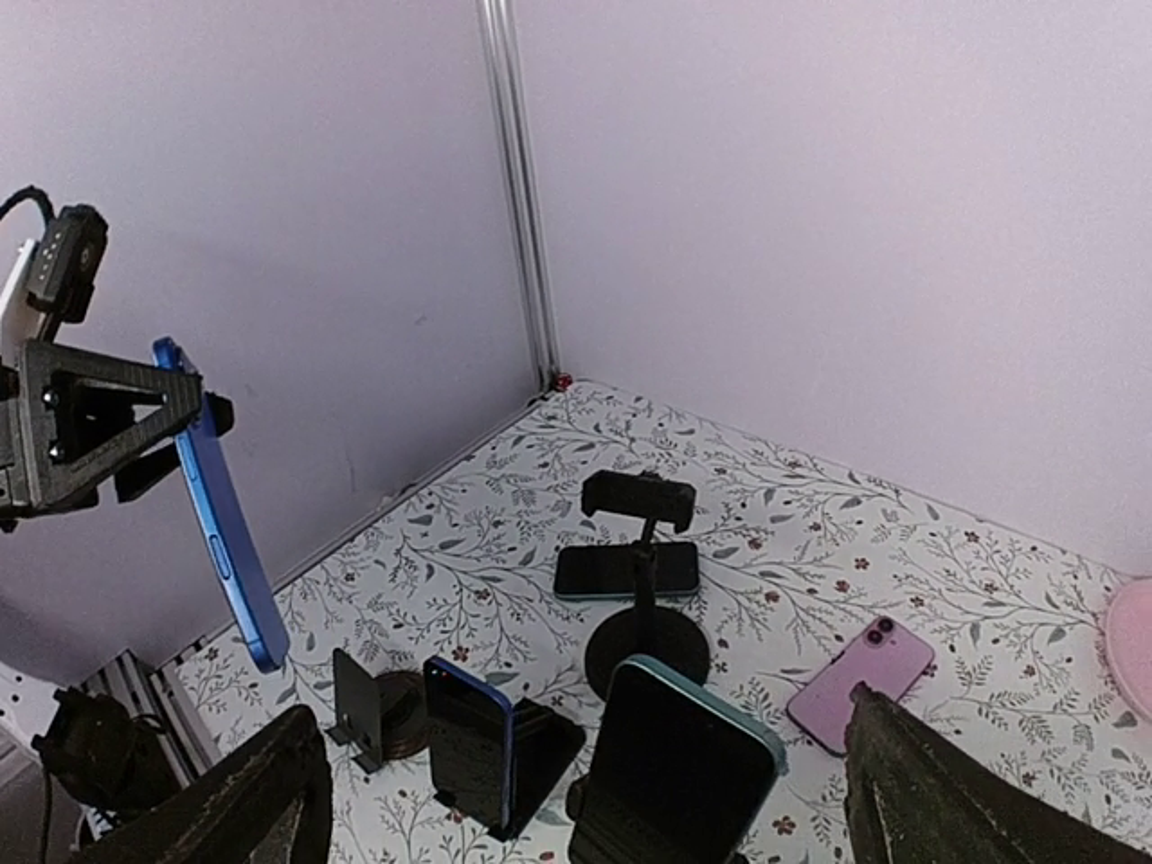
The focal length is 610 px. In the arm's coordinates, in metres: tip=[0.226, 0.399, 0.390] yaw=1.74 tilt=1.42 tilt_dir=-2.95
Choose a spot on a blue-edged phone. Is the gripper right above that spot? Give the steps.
Blue-edged phone: pixel (234, 557)
Spot straight below the gripper: below the picture
Offset right in the picture ≈ -0.140 m
Offset up in the picture ≈ 0.098 m
Picture right, in the arm's axes = (cos(yaw), sin(yaw)) = (cos(1.74), sin(1.74)) = (-0.168, 0.986)
Picture up, in the arm's axes = (-sin(yaw), cos(yaw)) = (-0.986, -0.168)
Move = offset right × picture right + offset up × picture up = -0.140 × (-0.168, 0.986) + 0.098 × (-0.986, -0.168) = (-0.073, -0.155) m
Target = tip + move = (0.226, 0.399) + (-0.073, -0.155) = (0.153, 0.244) m
Distance to move = √((-0.073)² + (-0.155)²) = 0.171 m
Lined up (within 0.02 m)? 0.171 ≥ 0.02, so no
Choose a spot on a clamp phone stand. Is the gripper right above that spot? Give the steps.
Clamp phone stand: pixel (546, 738)
Spot straight below the gripper: below the picture
Offset right in the picture ≈ -0.078 m
Offset up in the picture ≈ 0.193 m
Picture right, in the arm's axes = (cos(yaw), sin(yaw)) = (cos(1.74), sin(1.74)) = (-0.168, 0.986)
Picture up, in the arm's axes = (-sin(yaw), cos(yaw)) = (-0.986, -0.168)
Move = offset right × picture right + offset up × picture up = -0.078 × (-0.168, 0.986) + 0.193 × (-0.986, -0.168) = (-0.177, -0.109) m
Target = tip + move = (0.226, 0.399) + (-0.177, -0.109) = (0.049, 0.290) m
Distance to move = √((-0.177)² + (-0.109)²) = 0.208 m
Lined up (within 0.02 m)? 0.208 ≥ 0.02, so no
